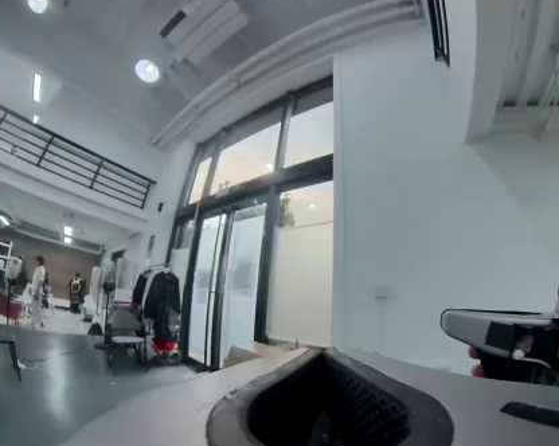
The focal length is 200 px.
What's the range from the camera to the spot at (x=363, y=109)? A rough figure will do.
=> 1.9 metres
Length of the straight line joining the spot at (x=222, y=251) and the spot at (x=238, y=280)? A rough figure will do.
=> 0.5 metres
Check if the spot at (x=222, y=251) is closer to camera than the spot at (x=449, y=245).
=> No
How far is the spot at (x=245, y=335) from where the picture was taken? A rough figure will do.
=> 2.1 metres
